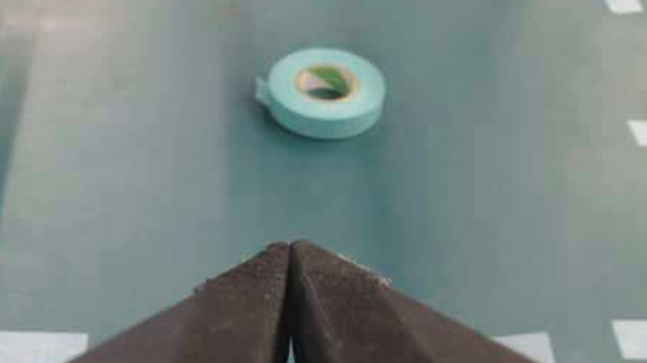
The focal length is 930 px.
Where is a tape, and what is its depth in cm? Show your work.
Pixel: (320, 92)
Opposite edges: (257, 82), (382, 103)
Span in pixels = √((382 - 257)² + (103 - 82)²) = 127 px
Actual span ≈ 6.2 cm
Depth = focal length · actual span / span in pixels = 930 · 6.2 / 127 = 45.4 cm
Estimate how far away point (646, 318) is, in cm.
35.0
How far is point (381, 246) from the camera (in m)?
0.37
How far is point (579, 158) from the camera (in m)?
0.41
